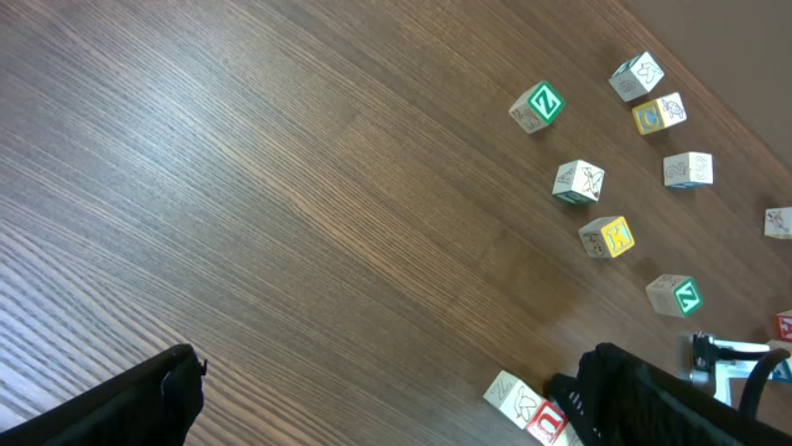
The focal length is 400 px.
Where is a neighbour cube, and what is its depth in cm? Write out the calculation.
Location: (636, 76)
Edge pixels: (624, 62), (647, 92)
Size in pixels = √((647 - 624)² + (92 - 62)²) = 38 px
Actual size ≈ 3.6 cm
Distance = focal length × actual size / size in pixels = 400 × 3.6 / 38 = 37.9 cm
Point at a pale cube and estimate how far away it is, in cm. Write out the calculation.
Location: (578, 177)
Edge pixels: (573, 202), (585, 162)
Size in pixels = √((585 - 573)² + (202 - 162)²) = 42 px
Actual size ≈ 3.8 cm
Distance = focal length × actual size / size in pixels = 400 × 3.8 / 42 = 36.2 cm
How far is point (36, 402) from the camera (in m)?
0.268
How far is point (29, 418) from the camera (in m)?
0.266
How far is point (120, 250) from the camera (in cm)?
28.5
